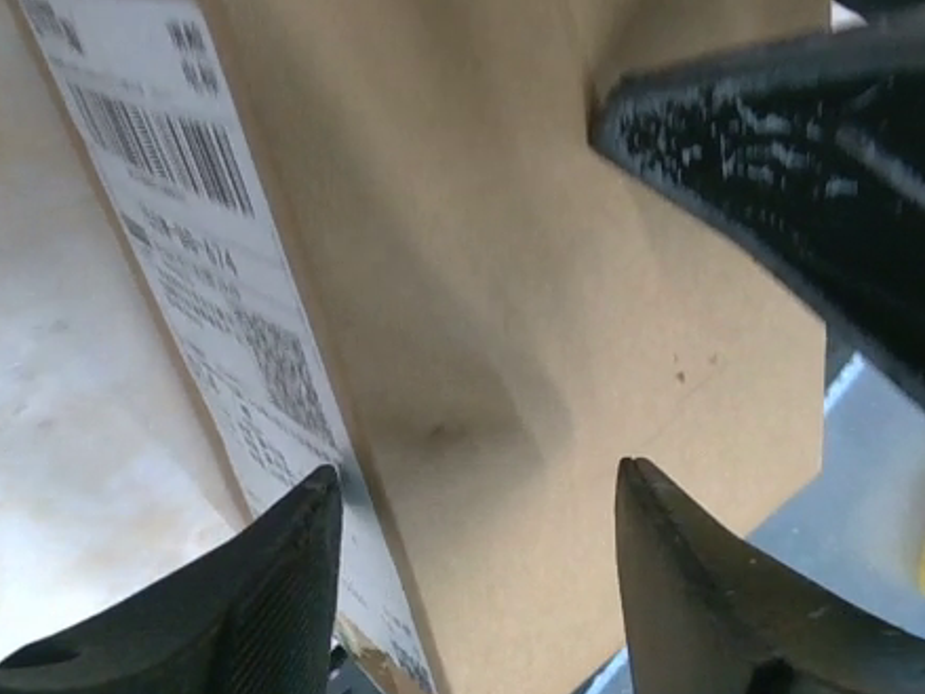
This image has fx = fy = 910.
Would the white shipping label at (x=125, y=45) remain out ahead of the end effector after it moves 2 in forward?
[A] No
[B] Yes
A
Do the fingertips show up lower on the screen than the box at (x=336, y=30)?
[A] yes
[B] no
A
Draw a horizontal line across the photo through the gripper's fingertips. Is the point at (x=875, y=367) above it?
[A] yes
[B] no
A
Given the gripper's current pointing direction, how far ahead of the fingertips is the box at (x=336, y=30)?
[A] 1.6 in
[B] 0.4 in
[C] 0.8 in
C
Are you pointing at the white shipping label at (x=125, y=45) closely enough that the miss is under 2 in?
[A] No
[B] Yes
A
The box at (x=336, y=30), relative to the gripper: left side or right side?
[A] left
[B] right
A
